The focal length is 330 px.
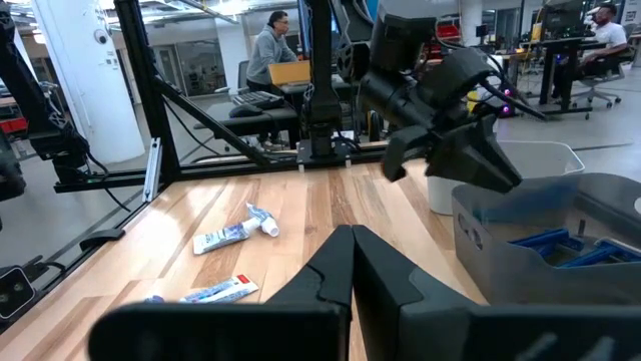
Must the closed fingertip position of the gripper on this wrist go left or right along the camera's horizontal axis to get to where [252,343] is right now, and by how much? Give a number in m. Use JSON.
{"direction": "left", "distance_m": 0.018}

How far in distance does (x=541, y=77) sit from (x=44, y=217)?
5.459 metres

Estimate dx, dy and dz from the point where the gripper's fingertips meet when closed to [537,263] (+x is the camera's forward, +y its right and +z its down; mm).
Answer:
(165, 173, 50)

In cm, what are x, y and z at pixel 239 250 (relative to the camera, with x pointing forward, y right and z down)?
(45.9, -11.4, 9.5)

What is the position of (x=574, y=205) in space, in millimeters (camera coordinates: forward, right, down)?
(401, 315, 28)

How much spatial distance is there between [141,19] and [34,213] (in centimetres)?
295.3

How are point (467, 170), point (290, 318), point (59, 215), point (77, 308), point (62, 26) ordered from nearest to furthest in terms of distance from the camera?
point (290, 318) → point (467, 170) → point (77, 308) → point (59, 215) → point (62, 26)

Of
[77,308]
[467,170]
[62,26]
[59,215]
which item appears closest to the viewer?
[467,170]

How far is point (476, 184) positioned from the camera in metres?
0.330

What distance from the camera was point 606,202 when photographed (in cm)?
38.3

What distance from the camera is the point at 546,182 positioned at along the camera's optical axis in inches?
15.41

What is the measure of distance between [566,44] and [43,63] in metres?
6.040

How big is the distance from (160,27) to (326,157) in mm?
4223

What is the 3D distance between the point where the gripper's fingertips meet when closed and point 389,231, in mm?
375

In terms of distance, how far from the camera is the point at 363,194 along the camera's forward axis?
0.601 m

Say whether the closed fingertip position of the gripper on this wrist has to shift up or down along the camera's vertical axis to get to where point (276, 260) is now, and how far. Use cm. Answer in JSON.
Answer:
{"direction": "down", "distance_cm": 8.3}

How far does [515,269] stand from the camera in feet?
0.941

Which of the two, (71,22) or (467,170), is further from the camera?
(71,22)

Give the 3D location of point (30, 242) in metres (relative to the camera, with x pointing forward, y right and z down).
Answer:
(2.218, -1.998, 0.408)

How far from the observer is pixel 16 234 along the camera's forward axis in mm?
2360

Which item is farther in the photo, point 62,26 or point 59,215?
point 62,26

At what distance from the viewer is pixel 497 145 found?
13.27 inches

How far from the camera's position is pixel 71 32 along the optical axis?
3.189 m

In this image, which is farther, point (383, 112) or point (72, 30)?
point (72, 30)

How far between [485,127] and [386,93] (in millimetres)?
113

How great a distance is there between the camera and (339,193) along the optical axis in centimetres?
61.7

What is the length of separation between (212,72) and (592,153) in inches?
167.26
